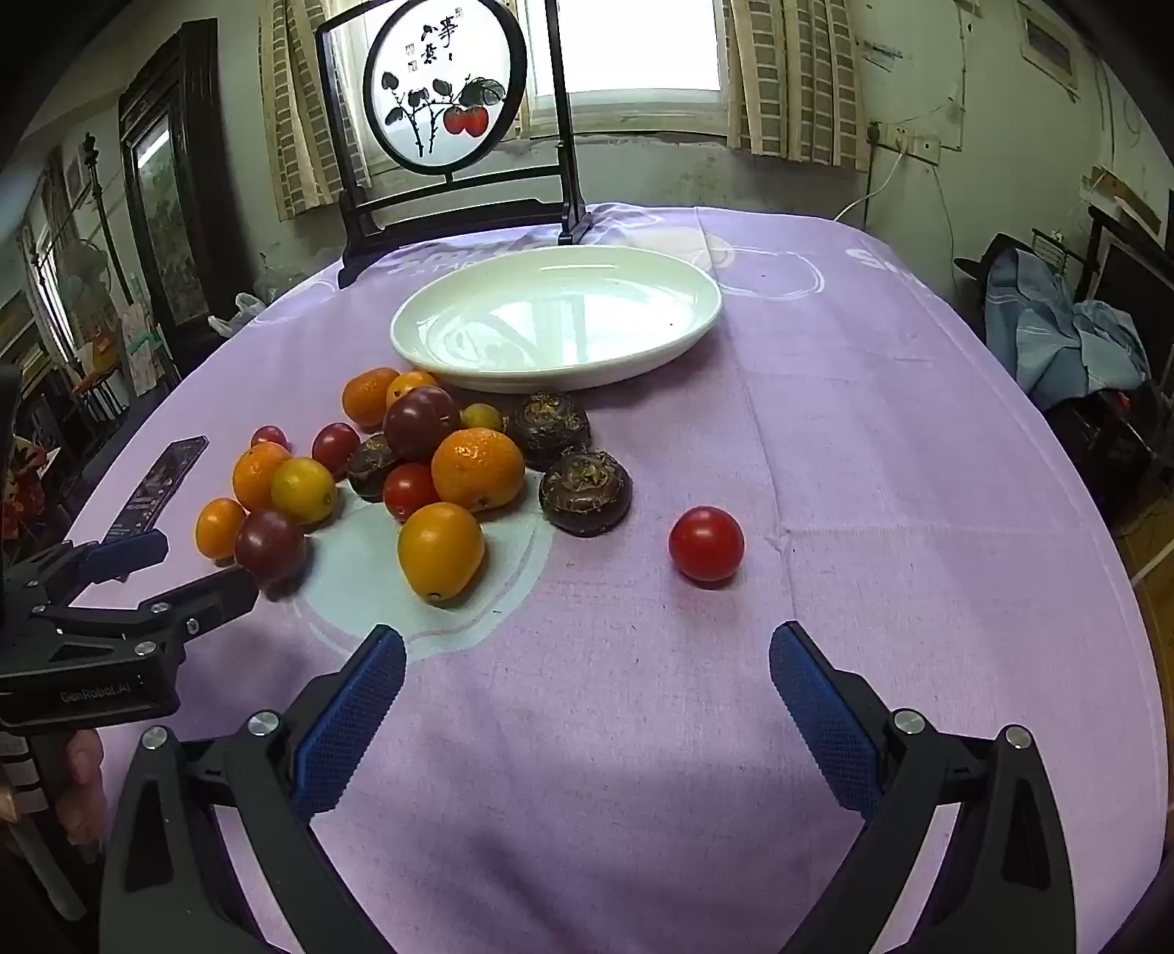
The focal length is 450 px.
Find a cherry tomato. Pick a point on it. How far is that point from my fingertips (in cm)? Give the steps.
Where the fingertips would meet: at (593, 624), depth ≈ 12.9 cm
Cherry tomato: at (706, 544), depth ≈ 16.8 cm
Forward = object depth - fingertip depth = 16.8 - 12.9 = 3.9 cm
Right of the fingertips ≈ 4.4 cm
Down from the fingertips ≈ -1.9 cm
Straight-line distance = √(forward² + right² + down²) = √(3.9² + 4.4² + (-1.9)²) = 6.2 cm
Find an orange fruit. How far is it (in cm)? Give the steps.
Position in the image: (478, 468)
Edges: (433, 478), (522, 458)
Size in pixels = √((522 - 433)² + (478 - 458)²) = 91 px
Physical size ≈ 4.2 cm
Depth = focal length · physical size / size in pixels = 450 · 4.2 / 91 = 20.8 cm
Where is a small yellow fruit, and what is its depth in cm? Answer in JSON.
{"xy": [303, 492], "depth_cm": 20.4}
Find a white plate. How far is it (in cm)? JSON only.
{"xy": [564, 316], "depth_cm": 35.0}
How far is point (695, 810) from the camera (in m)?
0.119
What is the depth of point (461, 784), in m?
0.130
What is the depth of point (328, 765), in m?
0.062
